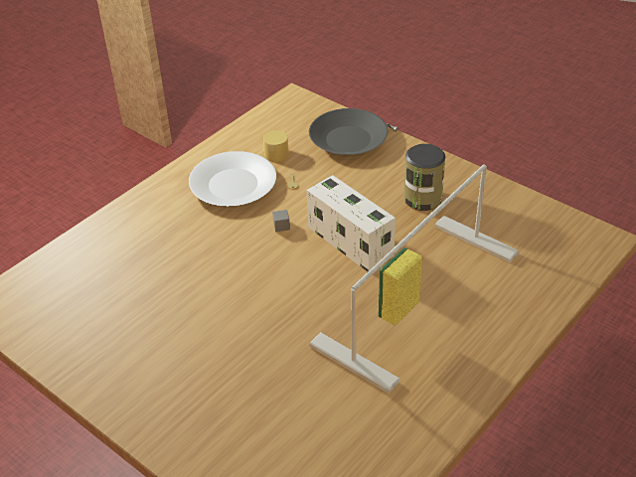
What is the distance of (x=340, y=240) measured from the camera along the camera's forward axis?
1.671 metres

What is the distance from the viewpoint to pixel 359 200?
5.420 feet

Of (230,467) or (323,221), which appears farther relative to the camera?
(323,221)

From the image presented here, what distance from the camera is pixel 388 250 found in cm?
165.4

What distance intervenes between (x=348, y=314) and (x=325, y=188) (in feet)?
0.812

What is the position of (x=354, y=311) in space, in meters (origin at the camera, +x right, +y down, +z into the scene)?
(0.055, 0.111, 1.403)

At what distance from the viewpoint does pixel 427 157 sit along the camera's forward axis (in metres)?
1.711

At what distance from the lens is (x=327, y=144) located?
192.6 cm

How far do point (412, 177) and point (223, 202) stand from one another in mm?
368

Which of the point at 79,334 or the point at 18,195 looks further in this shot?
the point at 18,195

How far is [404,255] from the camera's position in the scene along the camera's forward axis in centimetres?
144.5

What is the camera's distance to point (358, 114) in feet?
6.493

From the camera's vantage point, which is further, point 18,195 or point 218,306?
point 18,195

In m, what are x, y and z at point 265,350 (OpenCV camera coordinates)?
(-0.086, 0.184, 1.520)

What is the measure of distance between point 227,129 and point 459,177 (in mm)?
510

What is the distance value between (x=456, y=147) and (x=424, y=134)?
13.0 centimetres

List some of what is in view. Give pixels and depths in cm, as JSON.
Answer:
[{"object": "box", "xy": [350, 222], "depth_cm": 161.3}, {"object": "can", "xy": [423, 177], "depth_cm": 170.9}]

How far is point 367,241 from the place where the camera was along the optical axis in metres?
1.601
